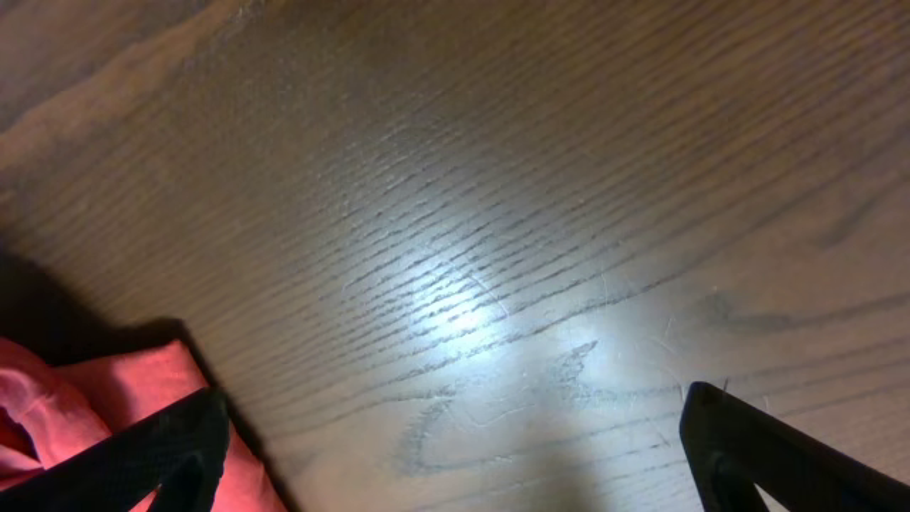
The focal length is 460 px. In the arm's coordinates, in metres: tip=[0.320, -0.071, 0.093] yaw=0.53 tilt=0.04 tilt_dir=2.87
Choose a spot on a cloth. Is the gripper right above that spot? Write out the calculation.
Cloth: pixel (67, 404)
Going straight down, the gripper lands at: (459, 239)
Gap right in the picture ~ -0.168 m
Gap up in the picture ~ -0.067 m
Picture right, in the arm's axes = (cos(yaw), sin(yaw)) = (cos(0.53), sin(0.53)) = (0.863, 0.506)
Picture up, in the arm's axes = (-sin(yaw), cos(yaw)) = (-0.506, 0.863)
Move = gap right * picture right + gap up * picture up = -0.168 * (0.863, 0.506) + (-0.067) * (-0.506, 0.863) = (-0.111, -0.143) m
Goal = tip + move = (0.320, -0.071) + (-0.111, -0.143) = (0.209, -0.214) m
Distance to move = sqrt((-0.111)**2 + (-0.143)**2) = 0.181 m
Lined up (within 0.02 m)? 0.181 >= 0.02, so no
